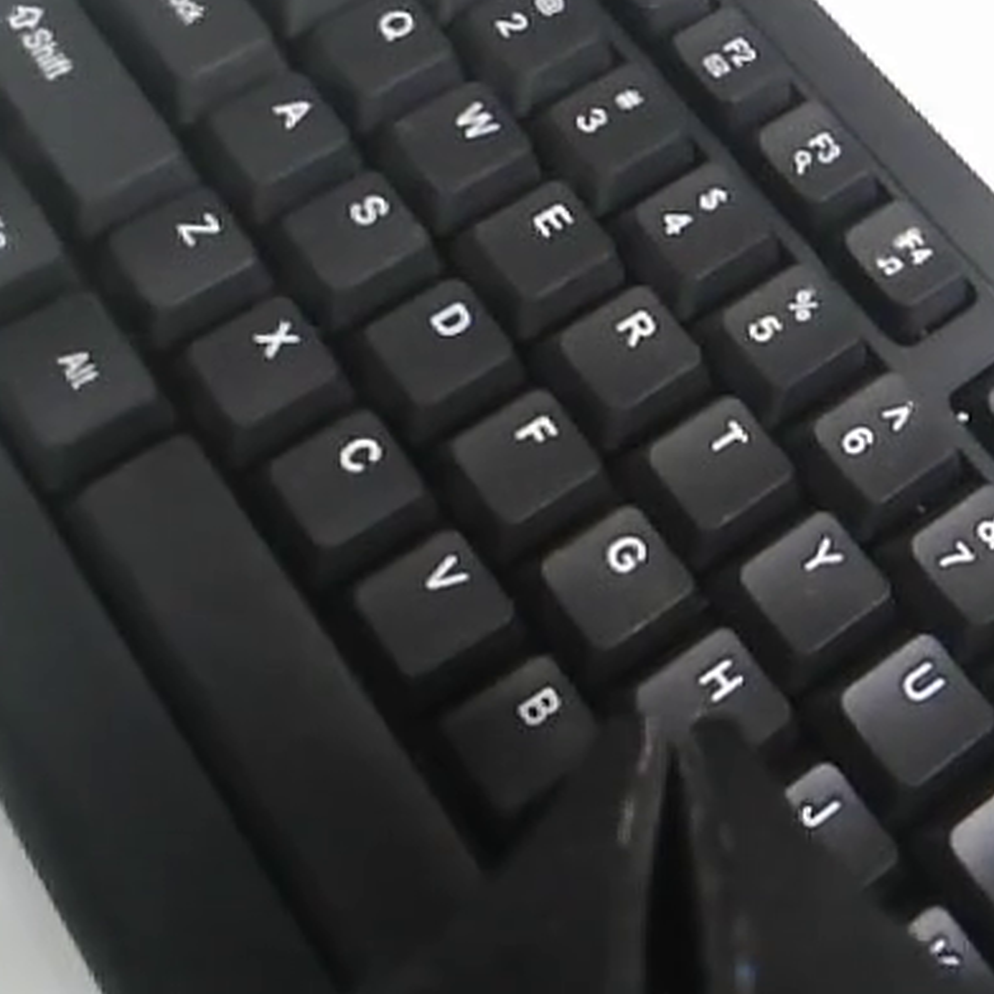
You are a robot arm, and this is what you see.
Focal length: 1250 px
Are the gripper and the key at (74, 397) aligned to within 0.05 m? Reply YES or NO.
NO
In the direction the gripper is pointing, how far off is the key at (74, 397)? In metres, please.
0.046 m
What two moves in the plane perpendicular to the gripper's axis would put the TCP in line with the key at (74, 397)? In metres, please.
0.070 m left and 0.035 m up
